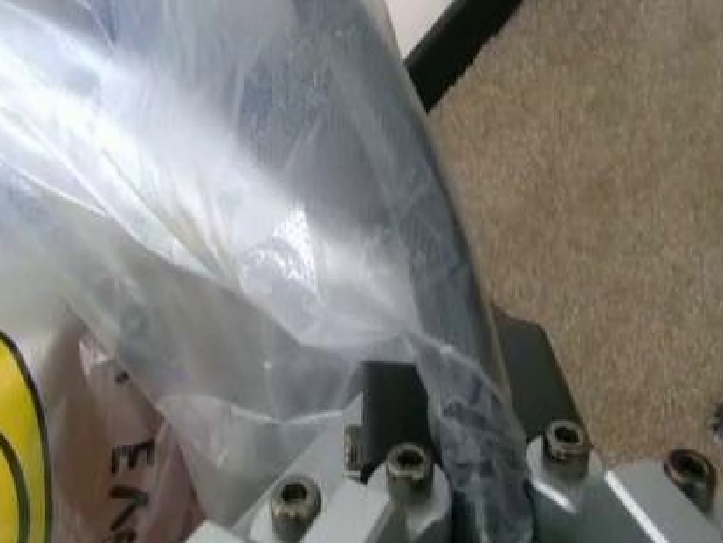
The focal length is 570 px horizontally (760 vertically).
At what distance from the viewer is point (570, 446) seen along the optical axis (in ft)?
0.29

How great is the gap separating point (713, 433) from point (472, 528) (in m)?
0.30

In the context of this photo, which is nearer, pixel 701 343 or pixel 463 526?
pixel 463 526

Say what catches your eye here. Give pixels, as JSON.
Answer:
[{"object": "garbage bag", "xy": [175, 201]}]

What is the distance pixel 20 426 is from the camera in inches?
6.56

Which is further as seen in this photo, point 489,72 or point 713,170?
point 489,72

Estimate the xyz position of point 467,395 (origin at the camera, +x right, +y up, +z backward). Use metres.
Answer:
(0.018, -0.016, -0.094)

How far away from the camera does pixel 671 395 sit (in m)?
0.34

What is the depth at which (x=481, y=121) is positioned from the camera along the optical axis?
1.650ft

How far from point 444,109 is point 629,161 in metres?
0.18

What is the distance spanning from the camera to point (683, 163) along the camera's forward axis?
15.07 inches

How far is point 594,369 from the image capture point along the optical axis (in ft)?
1.23

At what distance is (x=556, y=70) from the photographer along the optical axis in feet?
1.55

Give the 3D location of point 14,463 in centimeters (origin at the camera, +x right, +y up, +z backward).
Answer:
(-10.2, -4.3, -16.7)

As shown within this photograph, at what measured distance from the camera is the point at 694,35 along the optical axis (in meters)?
0.41

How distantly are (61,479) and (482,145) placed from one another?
39.9 cm

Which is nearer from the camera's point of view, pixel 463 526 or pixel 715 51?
pixel 463 526

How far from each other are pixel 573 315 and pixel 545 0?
8.84 inches
